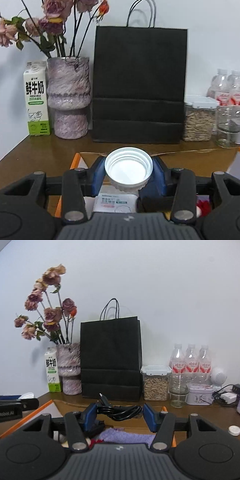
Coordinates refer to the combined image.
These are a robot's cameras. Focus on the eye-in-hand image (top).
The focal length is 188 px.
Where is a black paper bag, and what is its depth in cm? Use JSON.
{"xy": [138, 85], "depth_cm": 51.1}
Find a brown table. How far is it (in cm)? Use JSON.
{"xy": [31, 155], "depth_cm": 43.8}
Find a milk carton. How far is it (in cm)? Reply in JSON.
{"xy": [37, 102], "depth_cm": 53.5}
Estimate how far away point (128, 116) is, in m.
0.531
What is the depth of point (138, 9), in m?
0.548
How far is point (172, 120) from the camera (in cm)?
53.0
